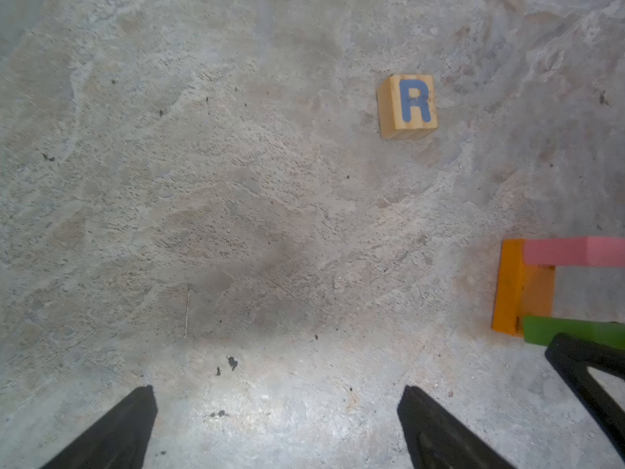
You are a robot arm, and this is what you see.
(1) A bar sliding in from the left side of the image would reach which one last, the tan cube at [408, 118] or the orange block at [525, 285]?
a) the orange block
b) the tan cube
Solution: a
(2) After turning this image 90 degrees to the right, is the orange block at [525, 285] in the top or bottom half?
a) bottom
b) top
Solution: a
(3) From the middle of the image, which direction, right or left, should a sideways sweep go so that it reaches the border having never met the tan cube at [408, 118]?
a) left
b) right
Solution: a
